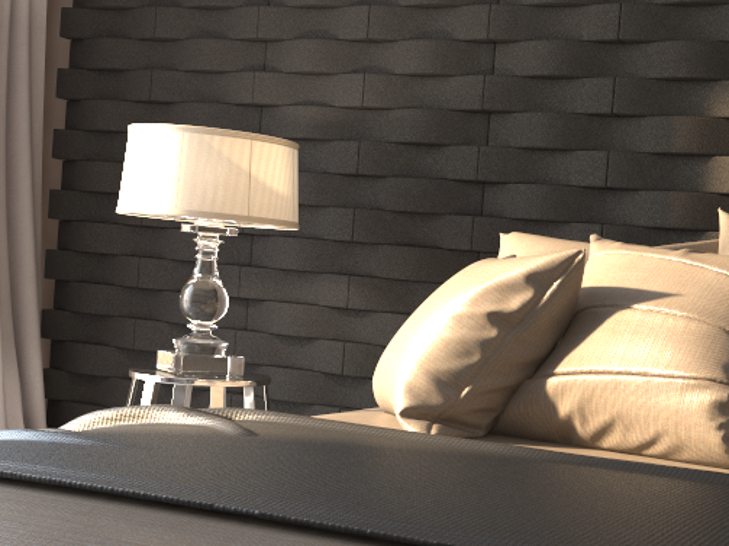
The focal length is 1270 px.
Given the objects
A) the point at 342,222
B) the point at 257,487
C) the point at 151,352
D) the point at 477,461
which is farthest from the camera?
the point at 151,352

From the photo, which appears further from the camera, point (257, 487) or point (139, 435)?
point (139, 435)

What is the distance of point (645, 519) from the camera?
1573 millimetres

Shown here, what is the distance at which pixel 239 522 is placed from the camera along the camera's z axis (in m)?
1.63

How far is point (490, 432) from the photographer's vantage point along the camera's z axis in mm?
2467

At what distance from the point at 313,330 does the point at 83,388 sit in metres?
0.95

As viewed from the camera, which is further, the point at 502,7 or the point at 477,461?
the point at 502,7

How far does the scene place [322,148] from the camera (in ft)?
13.0

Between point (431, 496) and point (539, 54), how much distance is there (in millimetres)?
2115

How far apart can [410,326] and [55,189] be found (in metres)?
2.41

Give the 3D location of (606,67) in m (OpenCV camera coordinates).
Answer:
(0.66, -0.57, 3.48)

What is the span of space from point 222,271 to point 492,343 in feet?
6.17

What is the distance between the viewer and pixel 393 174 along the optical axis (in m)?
3.82

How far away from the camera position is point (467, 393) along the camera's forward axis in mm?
2375

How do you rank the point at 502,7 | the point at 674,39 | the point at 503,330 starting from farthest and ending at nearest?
the point at 502,7
the point at 674,39
the point at 503,330

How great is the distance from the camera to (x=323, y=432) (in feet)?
7.25

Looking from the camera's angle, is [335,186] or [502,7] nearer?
[502,7]

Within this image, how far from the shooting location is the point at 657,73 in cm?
337

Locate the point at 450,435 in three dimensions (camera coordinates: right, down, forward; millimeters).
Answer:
(155, 298, 2345)

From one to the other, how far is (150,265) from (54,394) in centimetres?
59

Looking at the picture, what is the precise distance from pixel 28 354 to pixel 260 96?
1174 mm

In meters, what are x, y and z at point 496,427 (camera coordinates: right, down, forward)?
(0.25, 0.30, 2.45)

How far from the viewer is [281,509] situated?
161 centimetres
